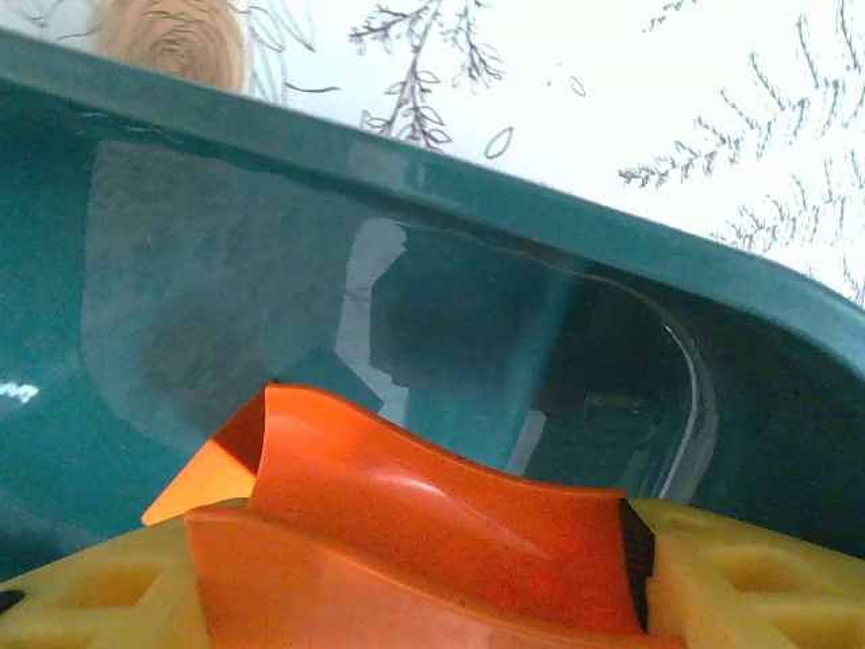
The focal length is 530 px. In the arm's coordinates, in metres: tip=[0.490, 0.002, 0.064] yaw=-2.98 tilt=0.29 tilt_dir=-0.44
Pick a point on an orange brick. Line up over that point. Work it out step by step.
Orange brick: pixel (406, 500)
Going straight down, the gripper lands at: (481, 417)
Error right in the picture ~ -0.001 m
Error up in the picture ~ 0.017 m (measured in the arm's xy plane; from this camera angle, the point appears below the landing spot)
Picture right, in the arm's axes = (cos(yaw), sin(yaw)) = (cos(-2.98), sin(-2.98)) = (-0.987, -0.161)
Picture up, in the arm's axes = (-sin(yaw), cos(yaw)) = (0.161, -0.987)
Move = error right * picture right + error up * picture up = -0.001 * (-0.987, -0.161) + 0.017 * (0.161, -0.987) = (0.004, -0.017) m
Goal = tip + move = (0.490, 0.002) + (0.004, -0.017) = (0.494, -0.015) m
Distance to move = sqrt(0.004**2 + (-0.017)**2) = 0.017 m
Lined up to begin with (within 0.02 m)? 0.017 < 0.02, so yes
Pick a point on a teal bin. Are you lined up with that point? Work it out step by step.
Teal bin: pixel (338, 298)
Going straight down, the gripper lands at: (481, 417)
Error right in the picture ~ -0.037 m
Error up in the picture ~ 0.030 m
Picture right, in the arm's axes = (cos(yaw), sin(yaw)) = (cos(-2.98), sin(-2.98)) = (-0.987, -0.161)
Picture up, in the arm's axes = (-sin(yaw), cos(yaw)) = (0.161, -0.987)
Move = error right * picture right + error up * picture up = -0.037 * (-0.987, -0.161) + 0.030 * (0.161, -0.987) = (0.041, -0.024) m
Goal = tip + move = (0.490, 0.002) + (0.041, -0.024) = (0.531, -0.022) m
Distance to move = sqrt(0.041**2 + (-0.024)**2) = 0.048 m
Lined up (within 0.02 m)? 0.048 >= 0.02, so no
